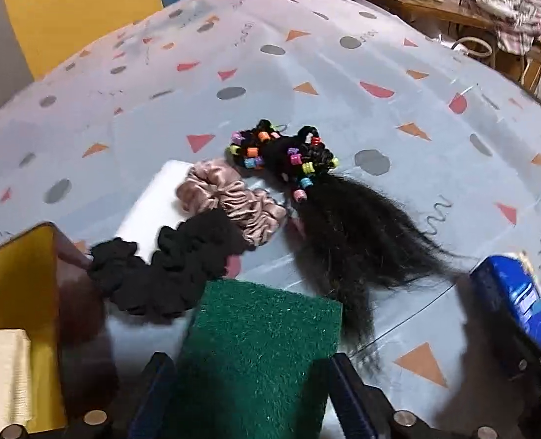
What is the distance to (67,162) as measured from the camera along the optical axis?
26.4 centimetres

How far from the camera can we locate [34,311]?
0.16 meters

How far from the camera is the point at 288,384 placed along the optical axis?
111mm

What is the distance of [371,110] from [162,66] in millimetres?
312

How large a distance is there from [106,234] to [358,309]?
0.585 ft

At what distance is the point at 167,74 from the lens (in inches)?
14.93

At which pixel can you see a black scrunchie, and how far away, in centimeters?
[162,272], 13.9 centimeters

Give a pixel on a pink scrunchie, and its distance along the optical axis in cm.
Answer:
[231, 203], 16.5 cm

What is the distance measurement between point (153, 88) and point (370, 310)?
37.3 cm

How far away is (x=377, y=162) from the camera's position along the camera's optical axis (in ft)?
0.78

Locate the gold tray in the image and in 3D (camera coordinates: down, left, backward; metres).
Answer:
(4, 277), at (0.030, 0.182, -0.147)

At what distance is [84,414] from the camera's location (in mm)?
87

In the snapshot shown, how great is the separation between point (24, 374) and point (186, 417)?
11.6cm

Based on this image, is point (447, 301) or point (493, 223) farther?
point (493, 223)

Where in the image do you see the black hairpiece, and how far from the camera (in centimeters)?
(354, 238), 16.3 centimeters

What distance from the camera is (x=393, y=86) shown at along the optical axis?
30.5 cm

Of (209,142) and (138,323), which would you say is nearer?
(138,323)

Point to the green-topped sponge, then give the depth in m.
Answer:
(255, 376), 0.114 m

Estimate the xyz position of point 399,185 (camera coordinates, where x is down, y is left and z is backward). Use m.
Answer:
(-0.030, -0.100, -0.222)

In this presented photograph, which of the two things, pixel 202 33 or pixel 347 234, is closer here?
pixel 347 234

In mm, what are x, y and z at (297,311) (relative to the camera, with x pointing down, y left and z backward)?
(42, -13, -134)

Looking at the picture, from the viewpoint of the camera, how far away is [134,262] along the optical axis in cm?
13.4
